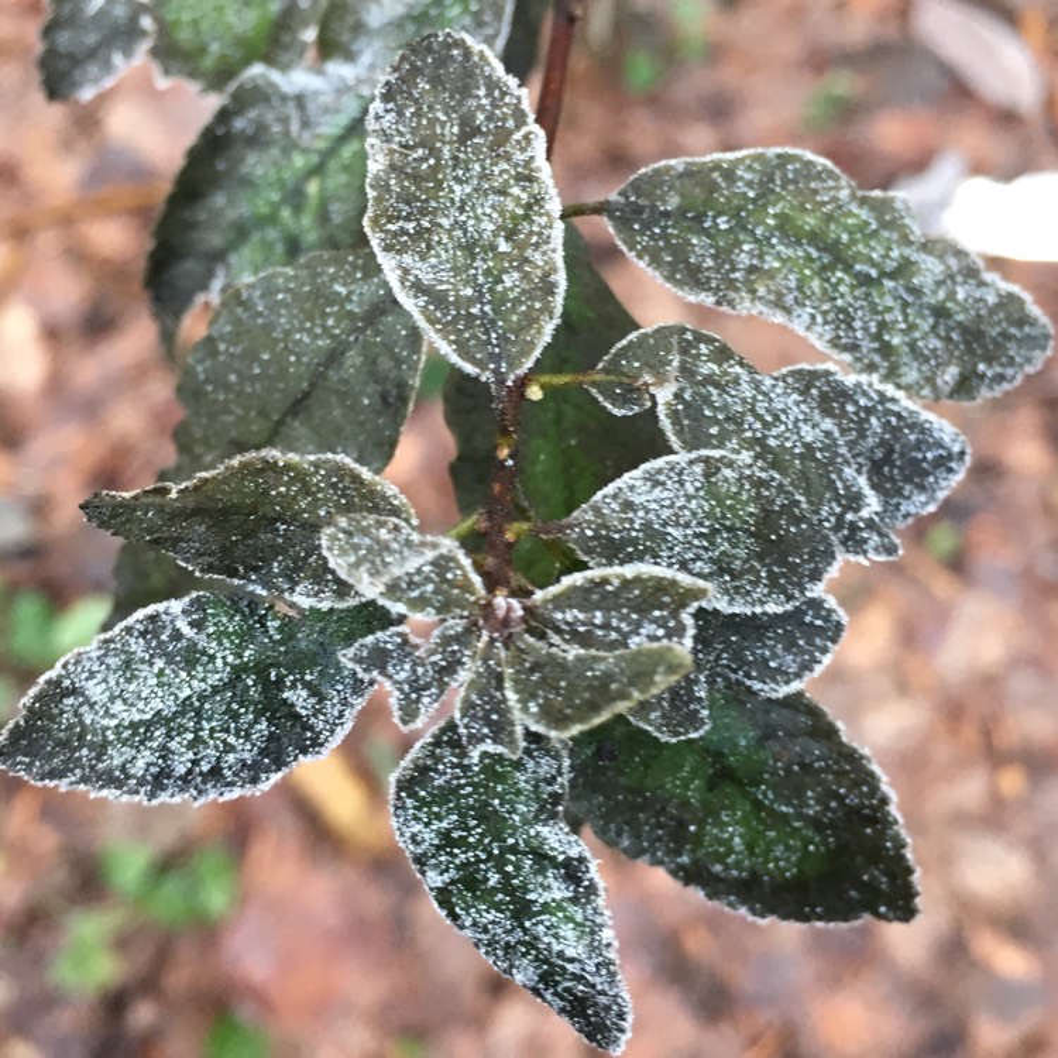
<question>I'm curious how wide the green leaf seen at <754, 810> is.</question>
<answer>roughly 2.9cm</answer>
